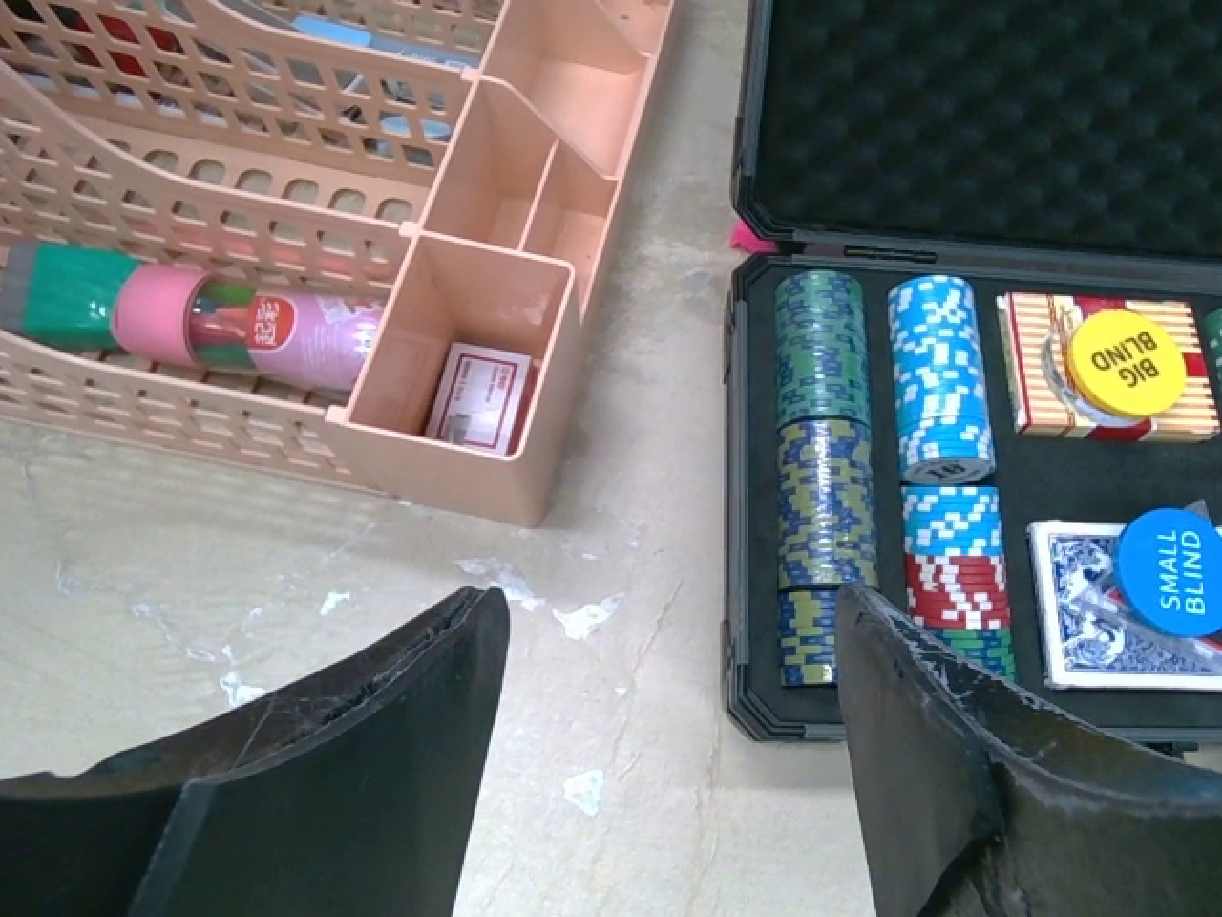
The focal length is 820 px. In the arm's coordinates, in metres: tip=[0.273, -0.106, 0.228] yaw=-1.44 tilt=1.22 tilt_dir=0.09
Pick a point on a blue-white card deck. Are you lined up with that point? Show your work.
Blue-white card deck: pixel (1100, 658)
Going straight down, the gripper lands at: (632, 716)
Gap right in the image ≈ 0.177 m
Gap up in the image ≈ 0.018 m
Image right, in the arm's axes = (cos(yaw), sin(yaw)) = (cos(-1.44), sin(-1.44)) = (0.130, -0.991)
Image up, in the arm's axes = (-sin(yaw), cos(yaw)) = (0.991, 0.130)
Move = gap right × image right + gap up × image up = 0.177 × (0.130, -0.991) + 0.018 × (0.991, 0.130) = (0.041, -0.173) m
Target = tip + move = (0.273, -0.106) + (0.041, -0.173) = (0.314, -0.279) m
Length of the move = √(0.041² + (-0.173)²) = 0.178 m
Lined up (within 0.02 m)? 0.178 ≥ 0.02, so no
